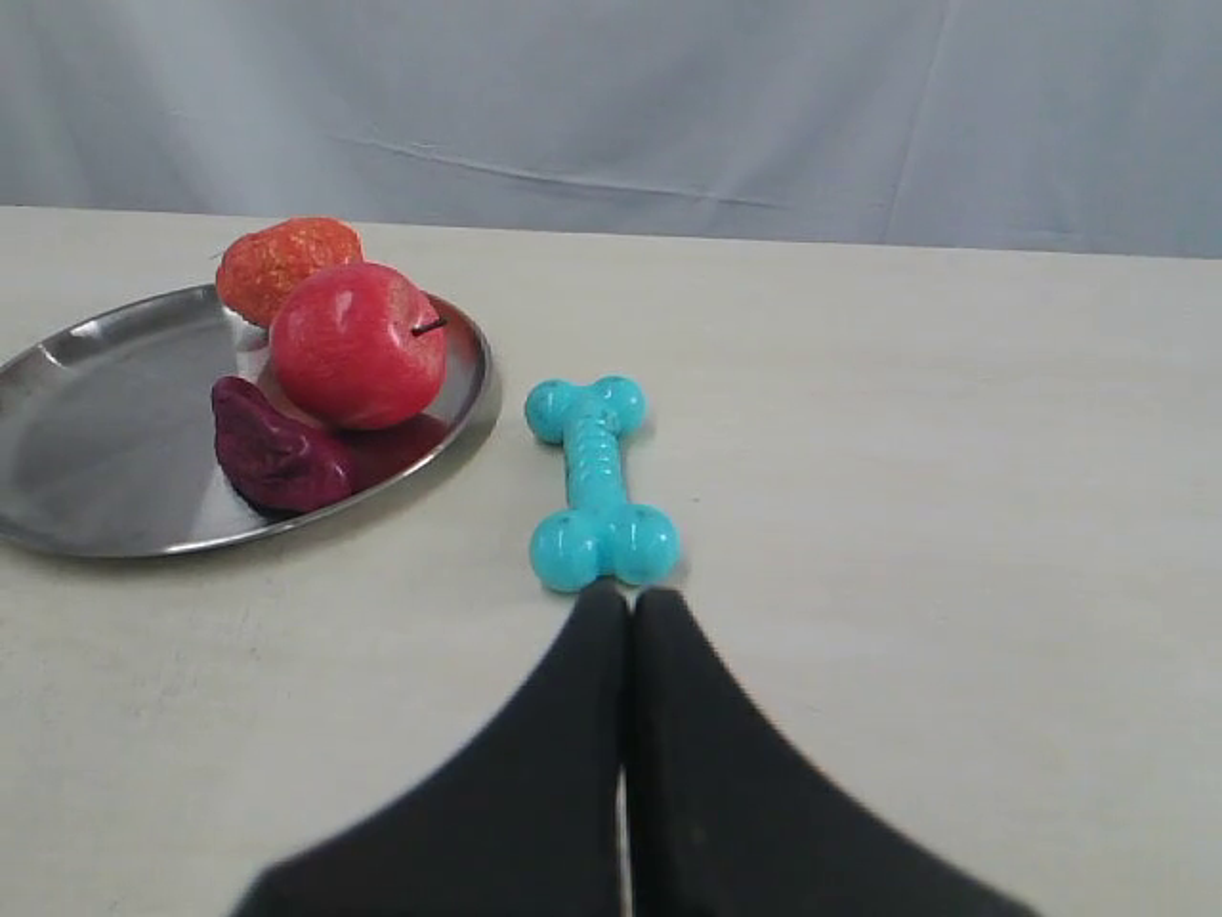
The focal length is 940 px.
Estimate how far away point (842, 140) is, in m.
1.01
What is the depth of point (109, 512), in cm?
42.3
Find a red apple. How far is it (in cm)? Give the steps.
Location: (358, 335)
Opposite edges: (270, 345), (443, 345)
Apparent size = 443 - 270 = 173 px
Actual size ≈ 8.1 cm
Depth = focal length · actual size / apparent size = 940 · 8.1 / 173 = 44.0 cm
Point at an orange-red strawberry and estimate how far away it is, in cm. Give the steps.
Location: (264, 266)
Opposite edges: (225, 302), (339, 222)
Apparent size = √((339 - 225)² + (302 - 222)²) = 139 px
Actual size ≈ 8.0 cm
Depth = focal length · actual size / apparent size = 940 · 8.0 / 139 = 54.1 cm
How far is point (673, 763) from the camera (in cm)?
7.7
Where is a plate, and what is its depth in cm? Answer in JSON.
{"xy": [107, 459], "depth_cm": 45.9}
